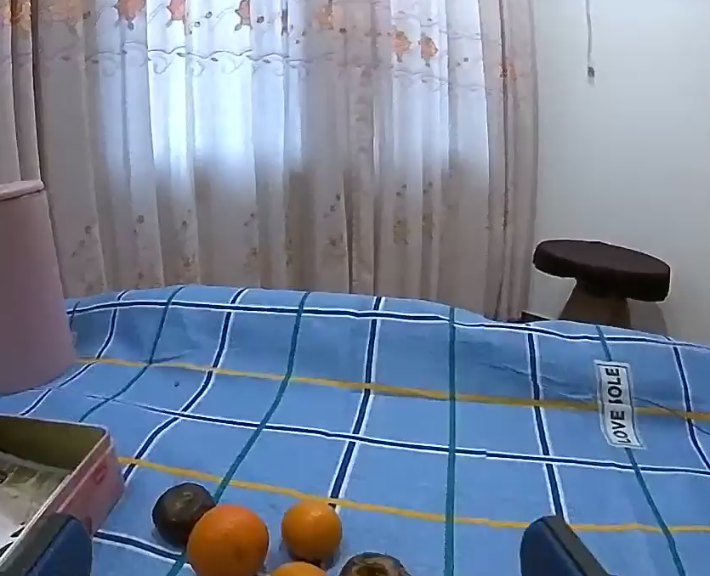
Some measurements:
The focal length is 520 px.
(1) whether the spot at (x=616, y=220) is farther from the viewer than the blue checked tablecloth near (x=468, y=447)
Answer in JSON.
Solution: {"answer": true}
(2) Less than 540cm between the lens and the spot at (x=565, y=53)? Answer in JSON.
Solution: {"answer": true}
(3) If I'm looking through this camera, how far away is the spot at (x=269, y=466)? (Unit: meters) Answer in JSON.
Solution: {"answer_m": 0.356}
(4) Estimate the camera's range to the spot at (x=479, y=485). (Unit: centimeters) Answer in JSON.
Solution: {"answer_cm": 33.8}
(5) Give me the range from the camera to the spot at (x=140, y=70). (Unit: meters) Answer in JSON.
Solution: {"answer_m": 1.075}
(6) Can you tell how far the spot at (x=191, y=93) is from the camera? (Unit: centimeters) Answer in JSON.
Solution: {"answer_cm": 126.0}
